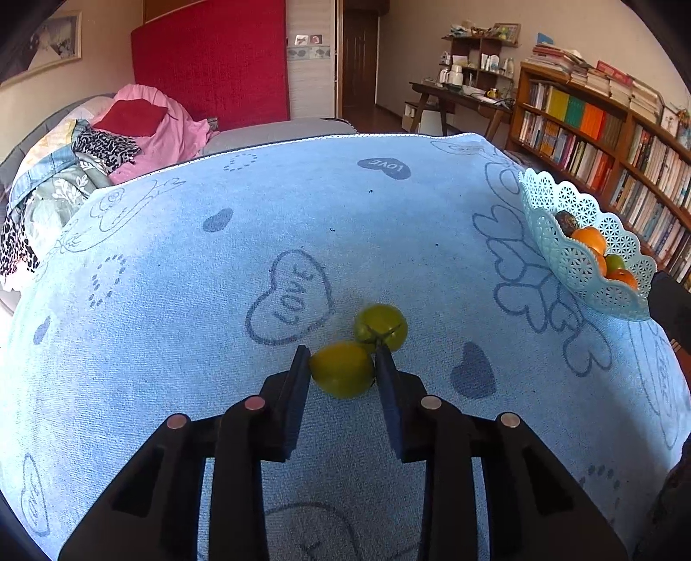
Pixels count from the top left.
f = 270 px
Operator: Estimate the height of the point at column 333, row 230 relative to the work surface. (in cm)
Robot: 0.0
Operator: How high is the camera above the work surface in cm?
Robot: 13.8
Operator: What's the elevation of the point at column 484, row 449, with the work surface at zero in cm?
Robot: 5.9
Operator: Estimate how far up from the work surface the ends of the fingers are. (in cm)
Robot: 1.7
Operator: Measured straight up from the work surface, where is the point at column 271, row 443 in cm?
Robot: 5.9
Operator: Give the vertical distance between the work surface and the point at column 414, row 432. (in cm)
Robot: 5.8
